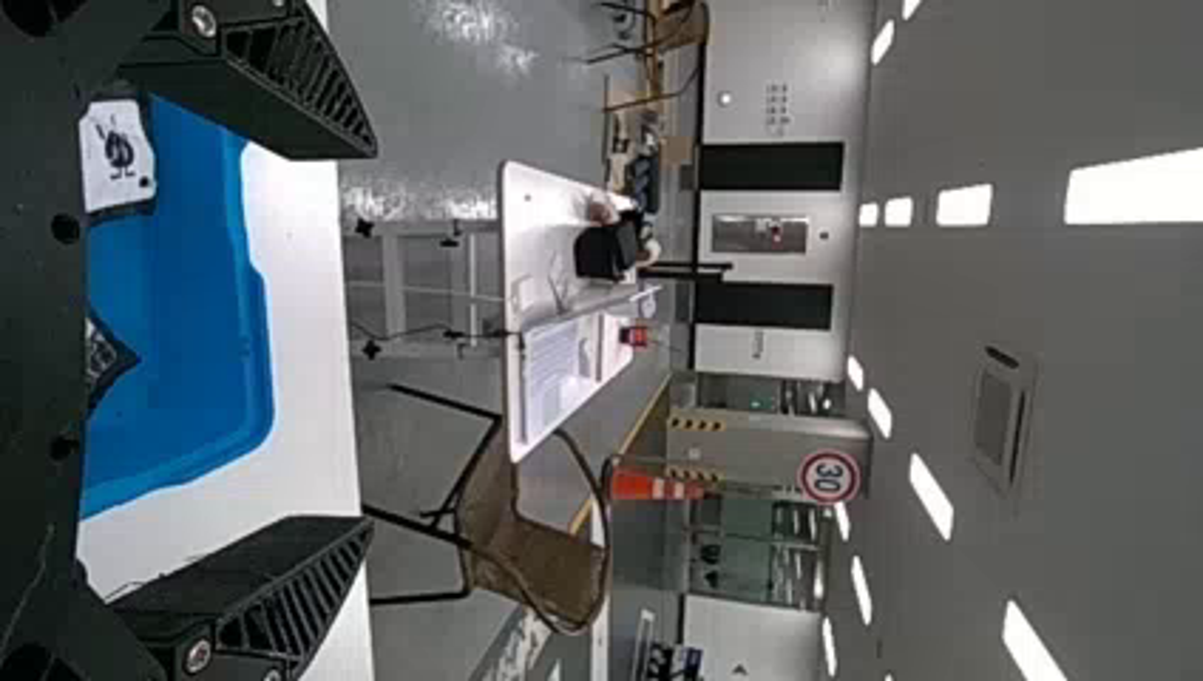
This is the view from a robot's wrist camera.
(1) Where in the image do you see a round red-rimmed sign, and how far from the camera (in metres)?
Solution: (x=827, y=478), 4.80 m
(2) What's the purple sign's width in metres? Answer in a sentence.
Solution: I don't see the purple sign anywhere in the frame.
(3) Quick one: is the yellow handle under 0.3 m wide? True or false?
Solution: I'd need a view that shows the yellow handle, and this one doesn't.
